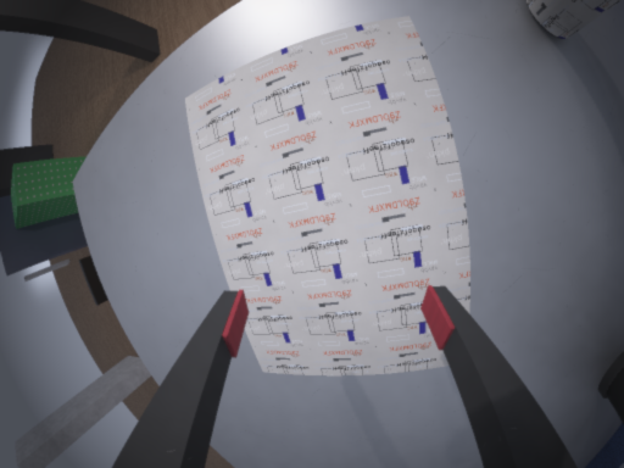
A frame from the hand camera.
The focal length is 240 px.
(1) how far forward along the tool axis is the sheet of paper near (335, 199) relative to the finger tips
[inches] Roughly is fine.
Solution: 3 inches
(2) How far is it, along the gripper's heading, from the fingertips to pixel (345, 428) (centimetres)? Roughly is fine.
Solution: 1 centimetre
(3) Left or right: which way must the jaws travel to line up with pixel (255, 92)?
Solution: left
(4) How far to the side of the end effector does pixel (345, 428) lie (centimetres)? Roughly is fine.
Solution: right by 3 centimetres
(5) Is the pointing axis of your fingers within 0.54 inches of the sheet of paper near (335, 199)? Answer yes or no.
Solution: no
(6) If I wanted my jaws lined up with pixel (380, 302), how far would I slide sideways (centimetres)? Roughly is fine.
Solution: right by 4 centimetres
